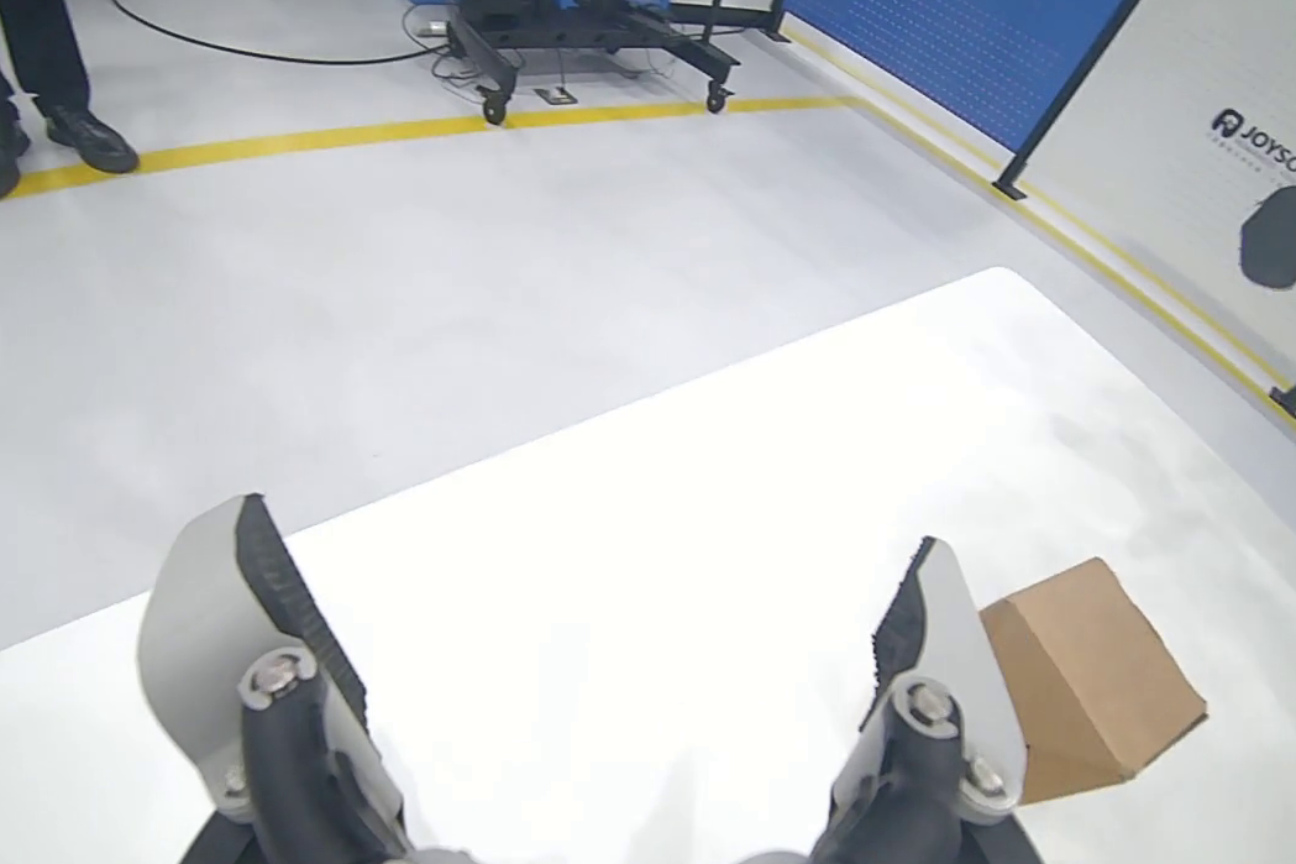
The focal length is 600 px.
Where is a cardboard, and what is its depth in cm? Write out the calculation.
Location: (1102, 701)
Edge pixels: (1039, 583), (1126, 780)
Size in pixels = √((1126 − 1039)² + (780 − 583)²) = 215 px
Real size ≈ 8.5 cm
Distance = focal length × real size / size in pixels = 600 × 8.5 / 215 = 23.7 cm
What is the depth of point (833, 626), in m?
0.317
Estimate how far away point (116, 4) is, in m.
1.763
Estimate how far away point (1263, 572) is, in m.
0.465
